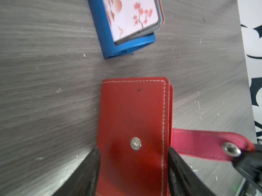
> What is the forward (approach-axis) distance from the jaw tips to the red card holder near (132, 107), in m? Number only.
0.024
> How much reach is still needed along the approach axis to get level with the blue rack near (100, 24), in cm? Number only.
7.9
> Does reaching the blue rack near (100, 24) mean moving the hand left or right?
left
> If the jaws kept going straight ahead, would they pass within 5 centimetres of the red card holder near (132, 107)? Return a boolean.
True
